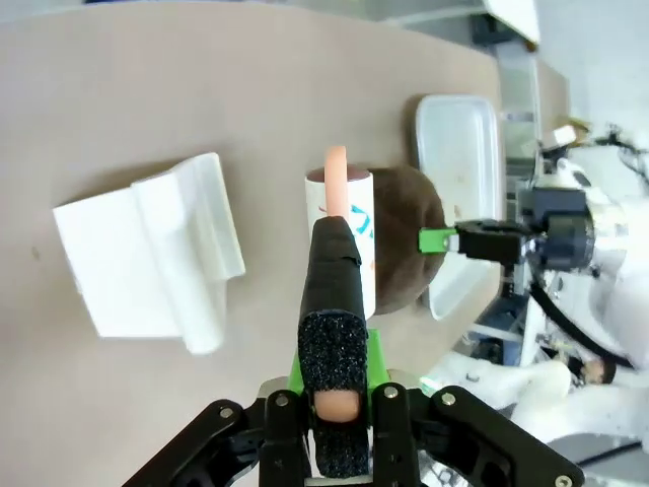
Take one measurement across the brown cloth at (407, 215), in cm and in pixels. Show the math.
True span ≈ 14.3 cm
Edges: (406, 165), (411, 303)
Span in the image = √((411 − 406)² + (303 − 165)²) = 138 px
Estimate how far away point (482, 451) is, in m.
0.09
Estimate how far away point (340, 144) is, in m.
0.40
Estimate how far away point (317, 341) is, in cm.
10.1
